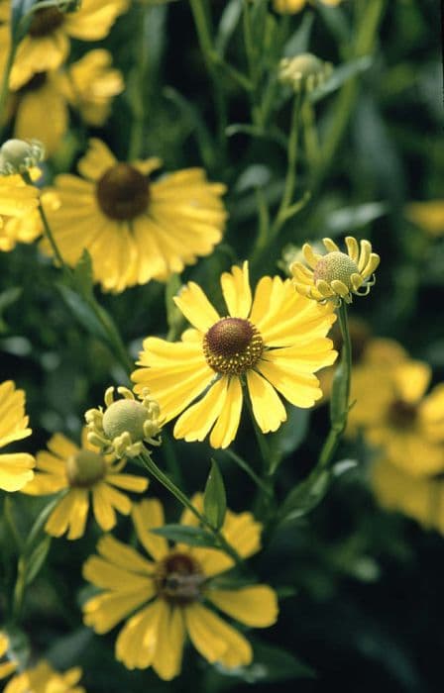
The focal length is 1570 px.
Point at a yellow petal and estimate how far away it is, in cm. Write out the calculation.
Location: (247, 604)
Edges: (205, 595), (277, 611)
Size in the image = sqrt((277 - 205)^2 + (611 - 595)^2) = 74 px
Physical size ≈ 2.0 cm
Depth = focal length * physical size / size in the image = 1570 * 2.0 / 74 = 42.4 cm
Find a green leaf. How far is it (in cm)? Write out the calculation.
Location: (270, 666)
Edges: (216, 667), (309, 666)
Size in the image = sqrt((309 - 216)^2 + (667 - 666)^2) = 93 px
Physical size ≈ 2.6 cm
Depth = focal length * physical size / size in the image = 1570 * 2.6 / 93 = 43.9 cm
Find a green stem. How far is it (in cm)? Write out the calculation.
Location: (338, 394)
Edges: (328, 465), (346, 305)
Size in the image = sqrt((346 - 328)^2 + (465 - 305)^2) = 161 px
Physical size ≈ 4.1 cm
Depth = focal length * physical size / size in the image = 1570 * 4.1 / 161 = 40.0 cm
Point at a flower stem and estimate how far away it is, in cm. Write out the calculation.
Location: (189, 507)
Edges: (141, 454), (243, 568)
Size in the image = sqrt((243 - 141)^2 + (568 - 454)^2) = 153 px
Physical size ≈ 3.5 cm
Depth = focal length * physical size / size in the image = 1570 * 3.5 / 153 = 35.9 cm
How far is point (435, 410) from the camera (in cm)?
57.4
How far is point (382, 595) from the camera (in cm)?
54.5
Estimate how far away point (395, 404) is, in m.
0.574
